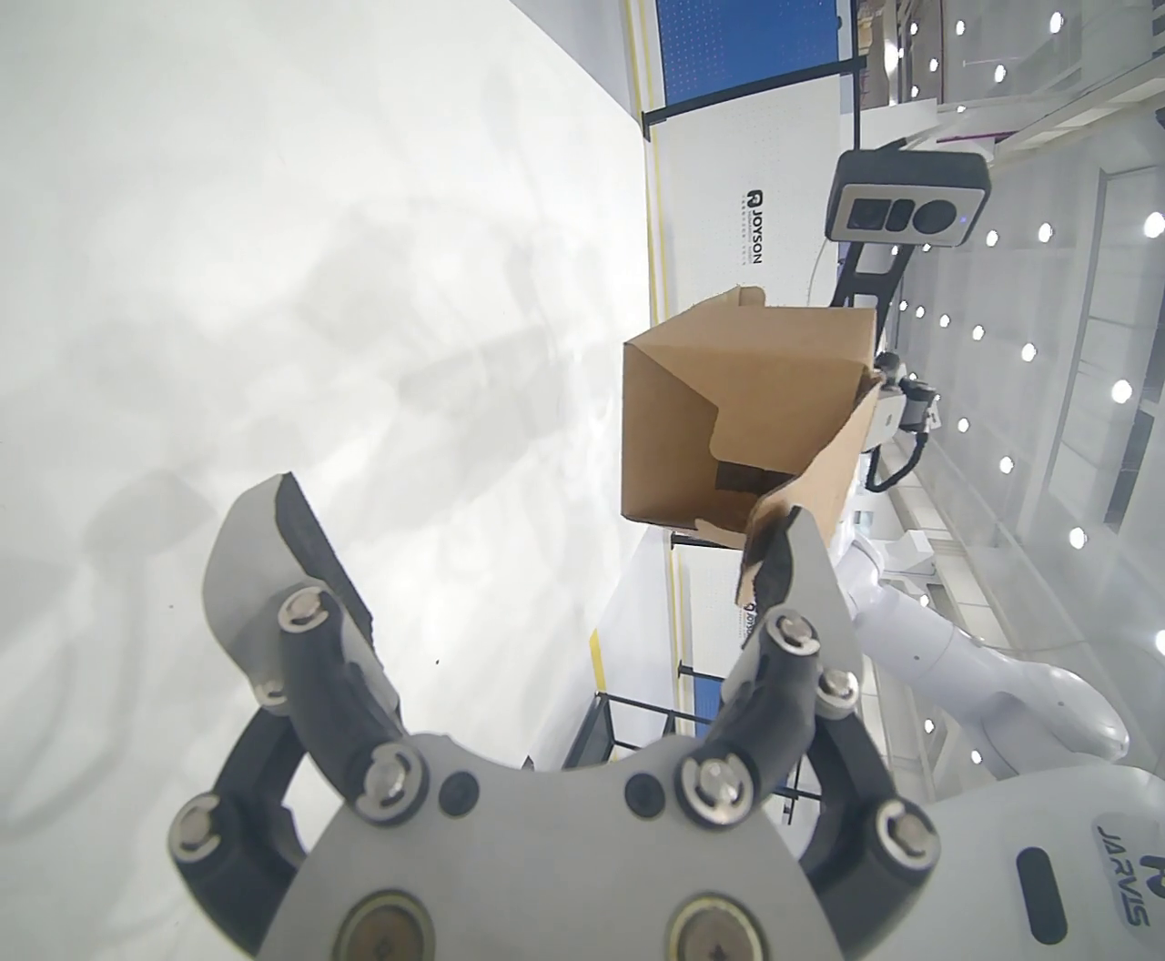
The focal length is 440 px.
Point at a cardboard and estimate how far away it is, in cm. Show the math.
Pixel: (750, 405)
Edge pixels: (623, 415), (870, 419)
Apparent size = sqrt((870 - 623)^2 + (419 - 415)^2) = 247 px
Real size: about 8.2 cm
Distance = focal length * real size / apparent size = 440 * 8.2 / 247 = 14.6 cm
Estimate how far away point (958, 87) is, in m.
3.49
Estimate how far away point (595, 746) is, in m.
2.11
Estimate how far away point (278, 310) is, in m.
0.17
